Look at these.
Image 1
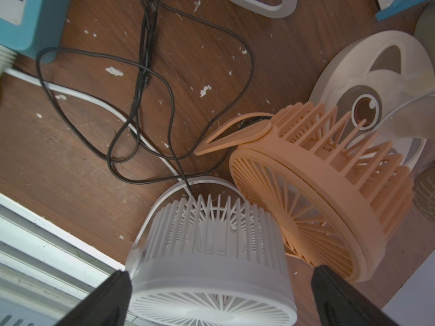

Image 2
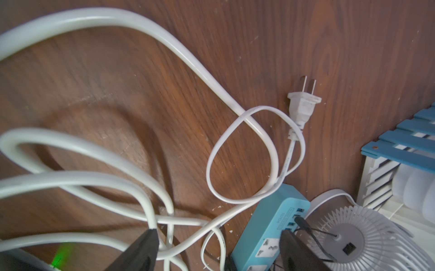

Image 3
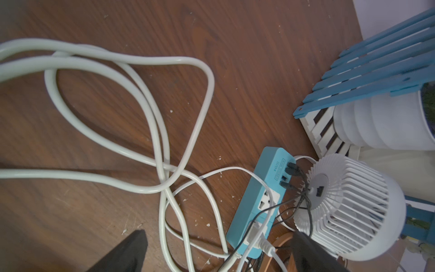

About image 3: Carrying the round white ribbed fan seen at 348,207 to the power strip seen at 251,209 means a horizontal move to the left in the frame.
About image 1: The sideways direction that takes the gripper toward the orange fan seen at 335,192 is right.
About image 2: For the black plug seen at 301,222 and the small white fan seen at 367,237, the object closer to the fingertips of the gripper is the black plug.
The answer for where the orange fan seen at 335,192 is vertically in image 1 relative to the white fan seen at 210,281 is up.
